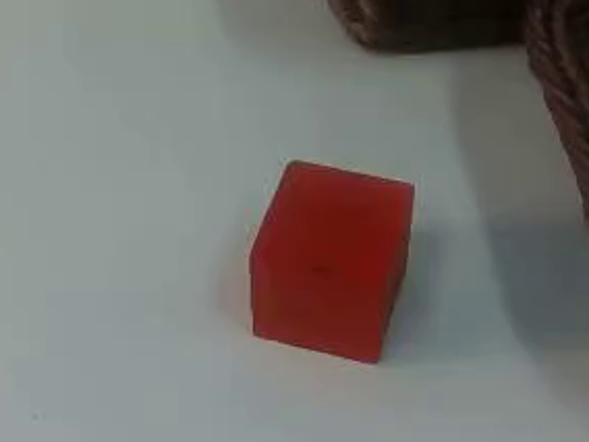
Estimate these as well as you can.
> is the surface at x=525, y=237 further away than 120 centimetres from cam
nope
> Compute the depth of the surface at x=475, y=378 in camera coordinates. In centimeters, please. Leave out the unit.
46.0
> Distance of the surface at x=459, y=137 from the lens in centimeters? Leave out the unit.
53.7
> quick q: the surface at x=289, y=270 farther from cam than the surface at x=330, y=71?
nope
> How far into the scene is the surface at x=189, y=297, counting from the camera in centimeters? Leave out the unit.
48.4
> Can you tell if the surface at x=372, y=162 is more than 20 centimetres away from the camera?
yep
